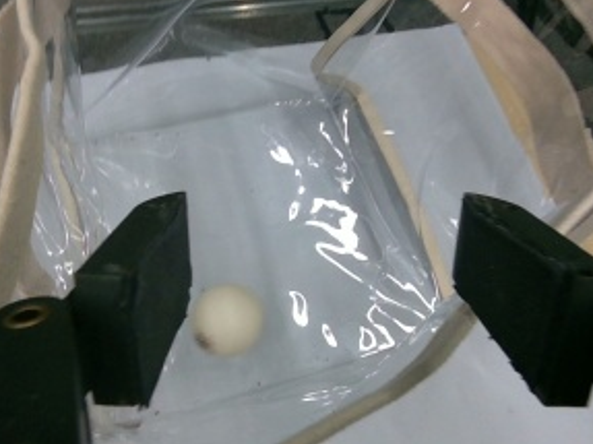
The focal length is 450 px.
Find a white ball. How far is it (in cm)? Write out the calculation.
Pixel: (228, 310)
Opposite edges: (193, 320), (261, 320)
Span in pixels = 261 - 193 = 68 px
True span ~ 4.5 cm
Distance = focal length * true span / span in pixels = 450 * 4.5 / 68 = 29.8 cm
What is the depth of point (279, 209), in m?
0.336
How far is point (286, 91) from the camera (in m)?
0.373
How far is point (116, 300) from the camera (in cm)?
6.8
